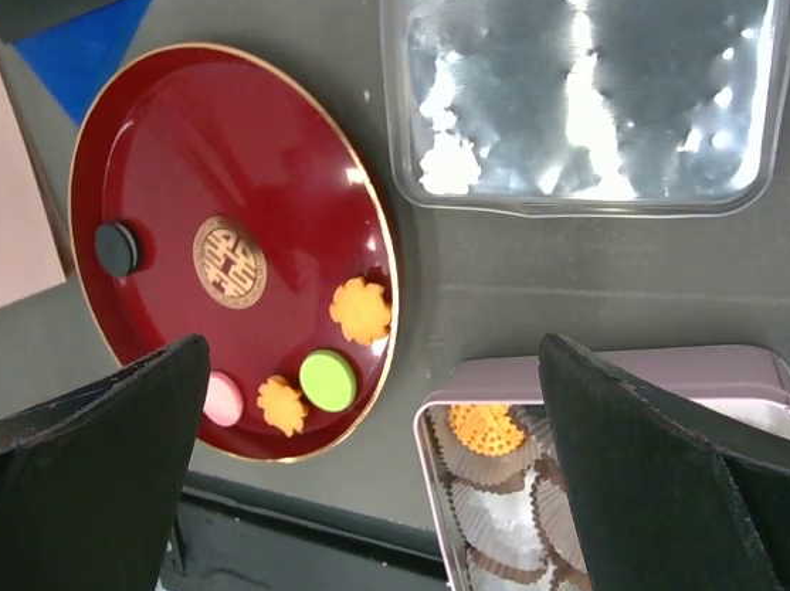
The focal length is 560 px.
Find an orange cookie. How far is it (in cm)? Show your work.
Location: (360, 308)
Edges: (347, 282), (375, 339)
Span in the image = sqrt((375 - 347)**2 + (339 - 282)**2) = 64 px
Physical span ~ 4.0 cm
Distance from the camera = focal length * physical span / span in the image = 560 * 4.0 / 64 = 35.0 cm
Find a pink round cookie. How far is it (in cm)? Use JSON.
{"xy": [224, 398], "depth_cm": 44.5}
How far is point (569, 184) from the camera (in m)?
0.29
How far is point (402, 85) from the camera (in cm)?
31.7
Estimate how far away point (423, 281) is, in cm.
34.6
